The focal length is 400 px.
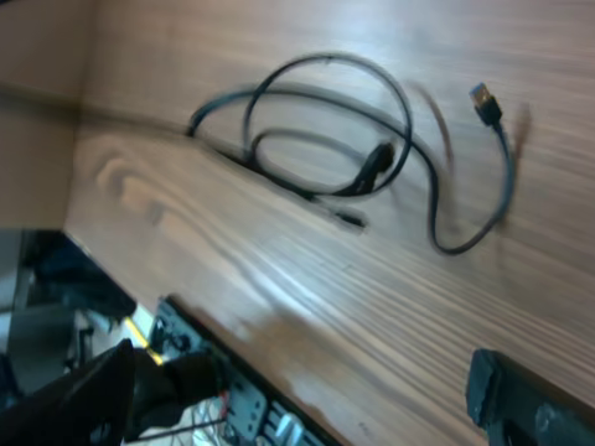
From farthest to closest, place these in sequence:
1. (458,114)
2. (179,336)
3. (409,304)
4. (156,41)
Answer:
(156,41) → (179,336) → (409,304) → (458,114)

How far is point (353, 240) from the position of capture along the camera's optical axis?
41.5 centimetres

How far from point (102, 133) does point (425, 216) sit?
2.072 ft

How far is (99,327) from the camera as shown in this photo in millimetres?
2510

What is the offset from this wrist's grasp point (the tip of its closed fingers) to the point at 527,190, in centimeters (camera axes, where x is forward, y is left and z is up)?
(21.8, -18.0, 6.1)

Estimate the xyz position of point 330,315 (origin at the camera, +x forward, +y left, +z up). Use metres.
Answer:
(0.436, -0.036, -0.100)

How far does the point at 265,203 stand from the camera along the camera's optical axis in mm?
491

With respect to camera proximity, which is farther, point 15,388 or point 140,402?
point 15,388

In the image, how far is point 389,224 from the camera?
38.9 cm

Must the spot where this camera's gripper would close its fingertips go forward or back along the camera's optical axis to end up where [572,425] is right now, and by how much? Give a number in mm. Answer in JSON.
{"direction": "back", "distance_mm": 34}

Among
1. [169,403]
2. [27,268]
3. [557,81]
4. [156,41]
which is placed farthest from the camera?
[27,268]

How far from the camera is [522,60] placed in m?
0.312

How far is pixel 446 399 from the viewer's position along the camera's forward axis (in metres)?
0.358

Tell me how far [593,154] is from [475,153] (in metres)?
0.083

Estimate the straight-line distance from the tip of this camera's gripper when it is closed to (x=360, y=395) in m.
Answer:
0.357

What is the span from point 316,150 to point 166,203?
0.291 meters

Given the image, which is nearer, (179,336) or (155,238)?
(179,336)

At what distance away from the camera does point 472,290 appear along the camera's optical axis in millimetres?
341

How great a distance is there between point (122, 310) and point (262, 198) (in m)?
1.975

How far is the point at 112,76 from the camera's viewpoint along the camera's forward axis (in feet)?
2.356

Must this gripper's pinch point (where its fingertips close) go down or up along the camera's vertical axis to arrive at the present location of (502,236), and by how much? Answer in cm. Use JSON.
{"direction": "up", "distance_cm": 2.4}

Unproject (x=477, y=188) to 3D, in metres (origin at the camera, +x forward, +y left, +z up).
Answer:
(0.336, -0.153, 0.029)

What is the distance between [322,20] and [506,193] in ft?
0.870

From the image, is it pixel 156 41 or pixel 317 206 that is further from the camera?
pixel 156 41

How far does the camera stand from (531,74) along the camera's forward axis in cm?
30.9

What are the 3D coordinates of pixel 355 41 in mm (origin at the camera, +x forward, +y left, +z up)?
(407, -59, 185)

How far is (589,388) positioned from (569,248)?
0.343 ft
